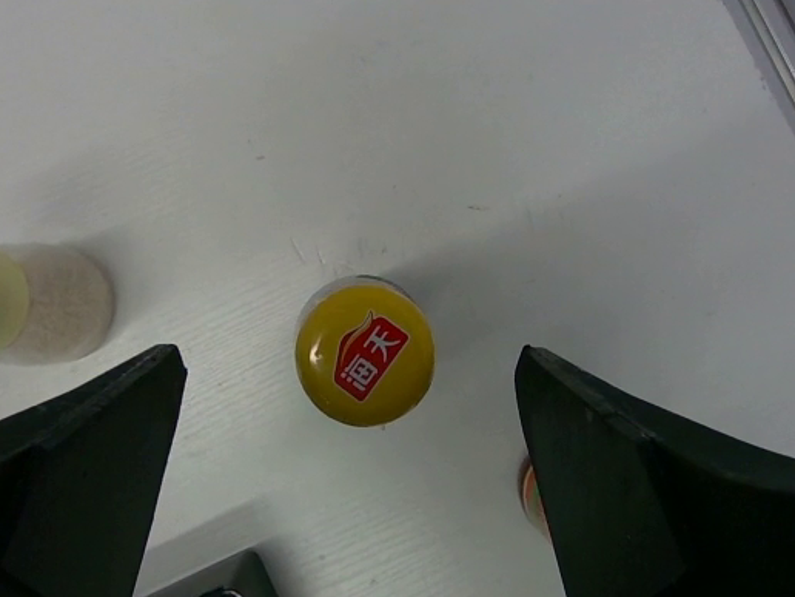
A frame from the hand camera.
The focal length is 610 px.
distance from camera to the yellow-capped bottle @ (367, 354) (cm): 13.8
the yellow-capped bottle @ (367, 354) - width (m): 0.032
